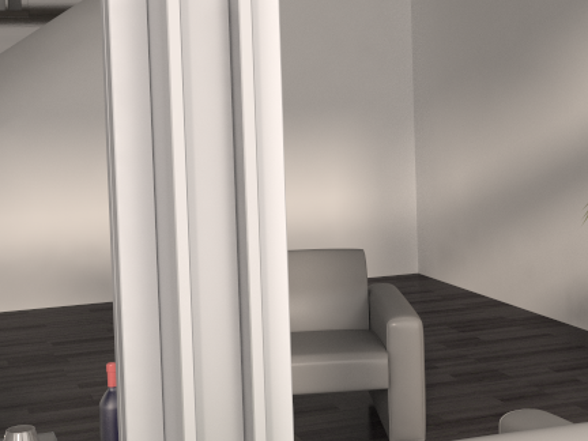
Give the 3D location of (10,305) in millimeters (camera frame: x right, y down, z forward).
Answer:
(-1892, 563, 8316)

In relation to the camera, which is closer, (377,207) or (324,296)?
(324,296)

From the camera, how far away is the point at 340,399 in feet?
18.5

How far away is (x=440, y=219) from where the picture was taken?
874cm

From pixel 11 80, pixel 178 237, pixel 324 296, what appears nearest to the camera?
pixel 178 237

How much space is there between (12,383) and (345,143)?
3.49m

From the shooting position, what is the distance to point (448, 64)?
27.6ft

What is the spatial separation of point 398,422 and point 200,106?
3.30 metres

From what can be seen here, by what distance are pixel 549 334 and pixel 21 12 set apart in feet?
11.8

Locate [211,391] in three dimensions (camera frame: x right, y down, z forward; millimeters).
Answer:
(-115, 241, 1740)

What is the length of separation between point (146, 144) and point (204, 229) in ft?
0.51

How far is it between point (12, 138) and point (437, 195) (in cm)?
299

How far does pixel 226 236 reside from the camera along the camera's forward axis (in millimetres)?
1724

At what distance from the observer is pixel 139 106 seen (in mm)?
1749

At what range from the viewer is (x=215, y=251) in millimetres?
1721

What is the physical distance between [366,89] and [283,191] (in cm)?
727

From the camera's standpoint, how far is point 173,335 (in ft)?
5.59

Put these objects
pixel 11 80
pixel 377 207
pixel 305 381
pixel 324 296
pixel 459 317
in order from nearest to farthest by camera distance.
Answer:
pixel 305 381 < pixel 324 296 < pixel 459 317 < pixel 11 80 < pixel 377 207

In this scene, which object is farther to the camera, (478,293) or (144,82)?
(478,293)

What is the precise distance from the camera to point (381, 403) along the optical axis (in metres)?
5.04

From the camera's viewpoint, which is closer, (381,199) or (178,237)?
(178,237)

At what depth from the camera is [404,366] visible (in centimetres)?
478

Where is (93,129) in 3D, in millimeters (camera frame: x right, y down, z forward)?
(-1366, -623, 8366)
